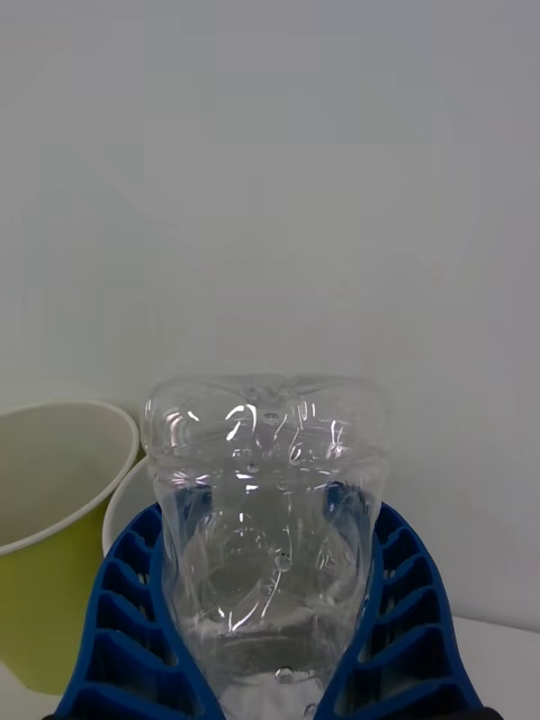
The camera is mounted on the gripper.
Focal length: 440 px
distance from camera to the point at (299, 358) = 15.1 inches.
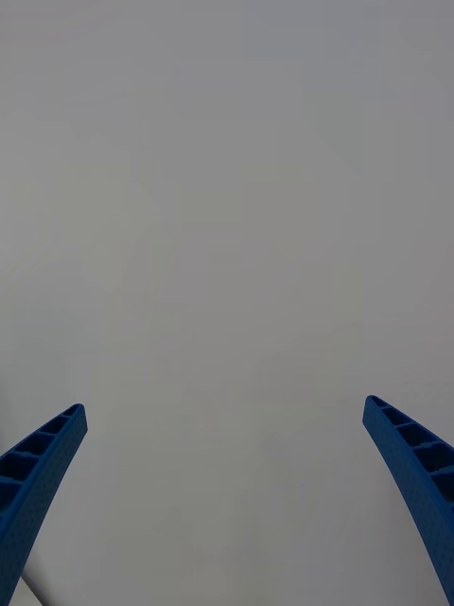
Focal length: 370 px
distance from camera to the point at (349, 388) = 9.3 inches.
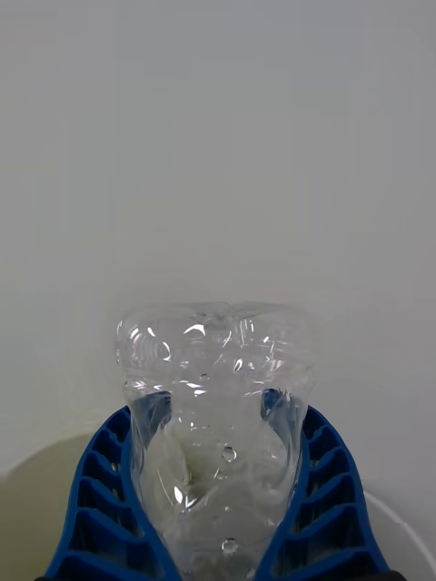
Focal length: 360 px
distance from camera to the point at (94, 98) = 14.3 inches.
